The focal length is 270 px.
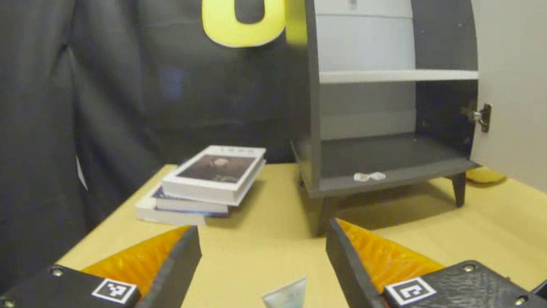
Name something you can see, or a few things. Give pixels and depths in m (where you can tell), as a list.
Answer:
- little tube [286, 305]
- bench [240, 266]: 0.414 m
- dark grey cabinet [307, 47]

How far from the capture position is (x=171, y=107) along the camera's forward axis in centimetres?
75.3

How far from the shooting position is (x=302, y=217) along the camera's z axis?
21.98 inches

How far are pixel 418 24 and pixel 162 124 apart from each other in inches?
31.97

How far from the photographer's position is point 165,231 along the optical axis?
498mm

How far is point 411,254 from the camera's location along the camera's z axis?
0.366 ft

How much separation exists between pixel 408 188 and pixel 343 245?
23.27 inches

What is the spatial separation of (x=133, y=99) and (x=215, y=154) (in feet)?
1.157

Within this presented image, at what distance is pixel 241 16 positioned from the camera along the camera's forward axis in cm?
73.3

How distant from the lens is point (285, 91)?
0.807 metres

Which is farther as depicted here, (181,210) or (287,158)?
(287,158)

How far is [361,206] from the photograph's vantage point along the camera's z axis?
0.582 meters

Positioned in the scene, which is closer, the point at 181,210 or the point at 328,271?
the point at 328,271

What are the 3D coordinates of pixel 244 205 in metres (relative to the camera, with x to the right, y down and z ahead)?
(-0.066, 0.137, 0.607)

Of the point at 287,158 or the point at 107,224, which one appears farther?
the point at 287,158

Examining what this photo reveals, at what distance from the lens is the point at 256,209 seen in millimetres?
590

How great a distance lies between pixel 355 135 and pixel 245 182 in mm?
325

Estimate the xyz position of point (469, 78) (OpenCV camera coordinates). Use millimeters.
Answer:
(373, -136, 390)
